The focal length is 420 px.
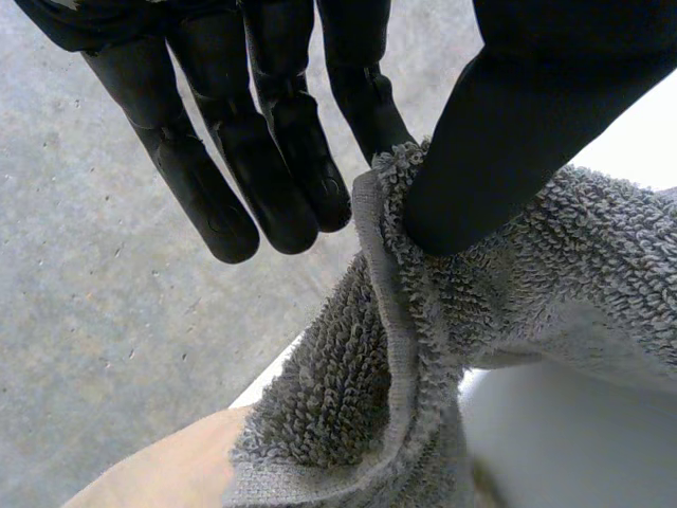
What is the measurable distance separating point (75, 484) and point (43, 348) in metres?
0.181

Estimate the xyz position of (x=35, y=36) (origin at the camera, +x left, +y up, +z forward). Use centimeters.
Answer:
(34.5, 25.1, 46.7)

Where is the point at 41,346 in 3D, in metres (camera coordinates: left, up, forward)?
(0.359, -0.107, 0.496)

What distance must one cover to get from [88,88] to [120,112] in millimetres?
41

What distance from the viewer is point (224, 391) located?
0.594 m

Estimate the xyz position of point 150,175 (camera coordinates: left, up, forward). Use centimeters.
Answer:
(24.4, 10.6, 53.3)

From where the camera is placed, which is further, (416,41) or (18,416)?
(416,41)

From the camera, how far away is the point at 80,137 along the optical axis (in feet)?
1.624

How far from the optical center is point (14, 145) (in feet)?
1.535

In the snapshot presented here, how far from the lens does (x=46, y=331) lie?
1.628 ft

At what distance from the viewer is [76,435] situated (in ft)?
1.704

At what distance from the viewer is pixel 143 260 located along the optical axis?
1.762ft

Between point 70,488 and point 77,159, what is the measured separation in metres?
0.412

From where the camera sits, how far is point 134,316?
53.8 cm

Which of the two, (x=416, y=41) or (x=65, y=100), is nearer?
(x=65, y=100)

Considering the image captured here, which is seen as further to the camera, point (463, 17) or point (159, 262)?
point (463, 17)

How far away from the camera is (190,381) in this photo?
574 millimetres

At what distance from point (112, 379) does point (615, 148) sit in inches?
26.88

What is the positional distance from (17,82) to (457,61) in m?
0.664

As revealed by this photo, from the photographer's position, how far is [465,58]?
759mm

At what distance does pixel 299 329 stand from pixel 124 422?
265 mm
